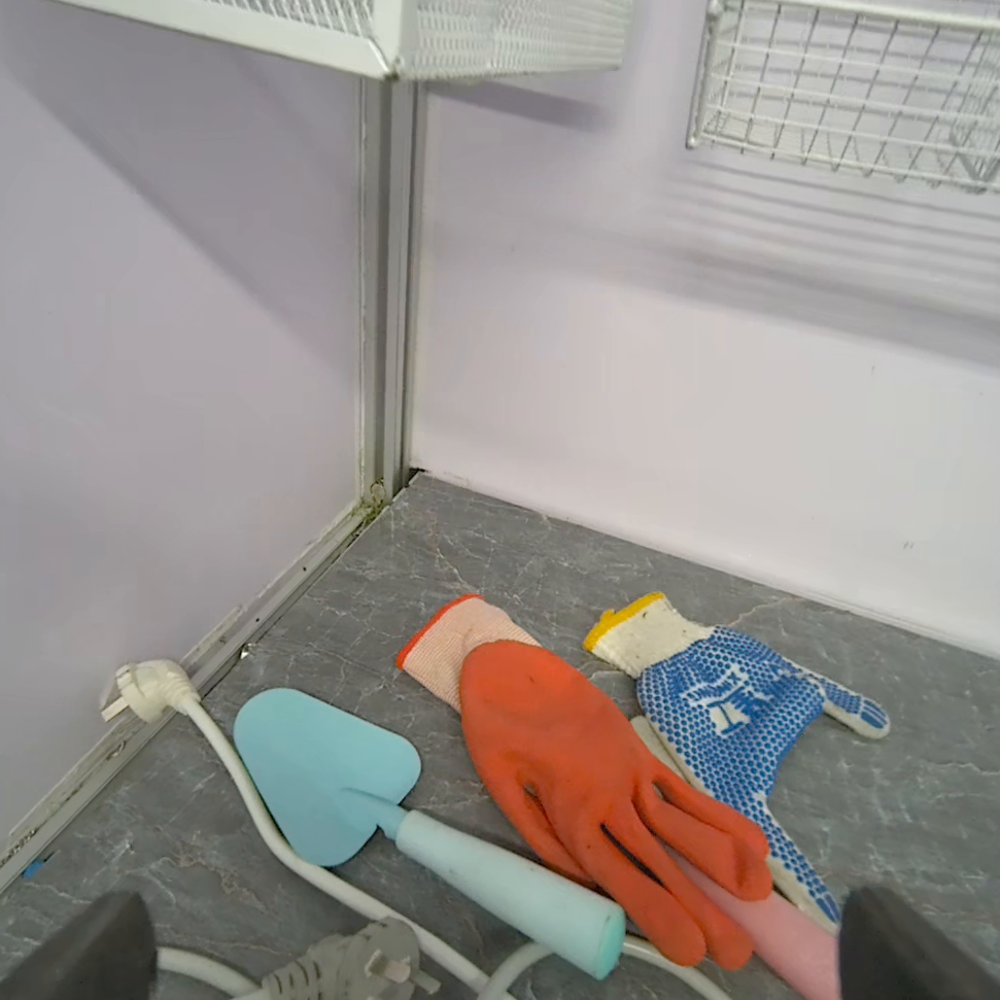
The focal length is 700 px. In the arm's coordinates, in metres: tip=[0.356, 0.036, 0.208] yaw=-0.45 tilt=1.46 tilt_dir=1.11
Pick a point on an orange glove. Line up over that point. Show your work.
Orange glove: at (572, 777)
Going straight down, the gripper lands: below the image
Gap right in the image ≈ 0.062 m
Gap up in the image ≈ 0.160 m
Image right, in the arm's axes = (cos(yaw), sin(yaw)) = (cos(-0.45), sin(-0.45)) = (0.900, -0.435)
Image up, in the arm's axes = (-sin(yaw), cos(yaw)) = (0.435, 0.900)
Move = gap right · image right + gap up · image up = 0.062 · (0.900, -0.435) + 0.160 · (0.435, 0.900) = (0.125, 0.117) m
Goal = tip + move = (0.356, 0.036) + (0.125, 0.117) = (0.481, 0.153) m
Length of the move = √(0.125² + 0.117²) = 0.171 m
Lined up before moving (within 0.02 m)? 0.171 ≥ 0.02, so no
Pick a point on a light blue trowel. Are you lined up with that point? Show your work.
Light blue trowel: at (324, 777)
Going straight down, the gripper lands: below the image
Gap right in the image ≈ -0.051 m
Gap up in the image ≈ 0.168 m
Image right, in the arm's axes = (cos(yaw), sin(yaw)) = (cos(-0.45), sin(-0.45)) = (0.900, -0.435)
Image up, in the arm's axes = (-sin(yaw), cos(yaw)) = (0.435, 0.900)
Move = gap right · image right + gap up · image up = -0.051 · (0.900, -0.435) + 0.168 · (0.435, 0.900) = (0.027, 0.173) m
Goal = tip + move = (0.356, 0.036) + (0.027, 0.173) = (0.383, 0.209) m
Length of the move = √(0.027² + 0.173²) = 0.175 m
Lined up (within 0.02 m)? 0.175 ≥ 0.02, so no
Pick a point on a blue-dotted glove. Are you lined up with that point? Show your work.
Blue-dotted glove: at (731, 712)
Going straight down, the gripper lands: below the image
Gap right in the image ≈ 0.163 m
Gap up in the image ≈ 0.224 m
Image right, in the arm's axes = (cos(yaw), sin(yaw)) = (cos(-0.45), sin(-0.45)) = (0.900, -0.435)
Image up, in the arm's axes = (-sin(yaw), cos(yaw)) = (0.435, 0.900)
Move = gap right · image right + gap up · image up = 0.163 · (0.900, -0.435) + 0.224 · (0.435, 0.900) = (0.244, 0.131) m
Goal = tip + move = (0.356, 0.036) + (0.244, 0.131) = (0.600, 0.167) m
Length of the move = √(0.244² + 0.131²) = 0.277 m
Lined up (within 0.02 m)? 0.277 ≥ 0.02, so no
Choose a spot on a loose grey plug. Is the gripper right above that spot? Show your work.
Loose grey plug: at (355, 974)
Going straight down, the gripper lands: below the image
Gap right in the image ≈ -0.025 m
Gap up in the image ≈ 0.079 m
Image right, in the arm's axes = (cos(yaw), sin(yaw)) = (cos(-0.45), sin(-0.45)) = (0.900, -0.435)
Image up, in the arm's axes = (-sin(yaw), cos(yaw)) = (0.435, 0.900)
Move = gap right · image right + gap up · image up = -0.025 · (0.900, -0.435) + 0.079 · (0.435, 0.900) = (0.012, 0.082) m
Goal = tip + move = (0.356, 0.036) + (0.012, 0.082) = (0.368, 0.118) m
Length of the move = √(0.012² + 0.082²) = 0.083 m
Lined up (within 0.02 m)? 0.083 ≥ 0.02, so no
